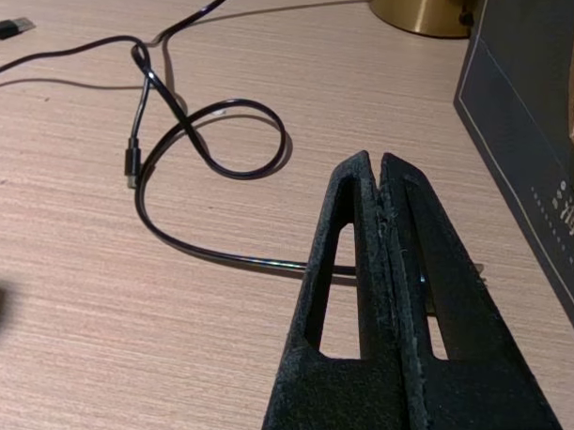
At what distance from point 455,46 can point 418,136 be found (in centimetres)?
12.2

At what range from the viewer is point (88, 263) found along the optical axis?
0.995 ft

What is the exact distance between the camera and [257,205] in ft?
1.095

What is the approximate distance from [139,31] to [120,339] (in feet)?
0.897

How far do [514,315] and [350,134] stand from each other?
0.491 feet

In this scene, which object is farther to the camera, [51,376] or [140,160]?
[140,160]

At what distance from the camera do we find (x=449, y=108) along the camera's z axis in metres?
0.399

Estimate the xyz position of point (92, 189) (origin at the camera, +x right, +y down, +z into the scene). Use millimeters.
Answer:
(-105, -14, 341)

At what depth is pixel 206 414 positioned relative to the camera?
9.77 inches

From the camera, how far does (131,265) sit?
0.992ft

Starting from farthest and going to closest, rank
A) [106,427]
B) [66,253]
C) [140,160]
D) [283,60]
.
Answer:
[283,60] > [140,160] > [66,253] > [106,427]

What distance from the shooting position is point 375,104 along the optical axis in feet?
1.317

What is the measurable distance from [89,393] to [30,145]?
0.571ft

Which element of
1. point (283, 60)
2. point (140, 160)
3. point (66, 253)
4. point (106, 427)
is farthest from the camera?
point (283, 60)

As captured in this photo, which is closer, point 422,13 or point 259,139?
point 259,139

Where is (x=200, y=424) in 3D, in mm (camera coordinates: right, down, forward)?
(-33, 83, 246)

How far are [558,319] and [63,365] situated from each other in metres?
0.225

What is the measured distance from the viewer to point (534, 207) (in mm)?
307

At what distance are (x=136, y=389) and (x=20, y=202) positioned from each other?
135 mm

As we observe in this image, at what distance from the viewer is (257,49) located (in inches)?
17.63

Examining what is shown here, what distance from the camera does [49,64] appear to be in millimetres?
429

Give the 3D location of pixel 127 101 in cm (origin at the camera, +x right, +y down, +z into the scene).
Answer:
(-10.2, -7.3, 40.0)
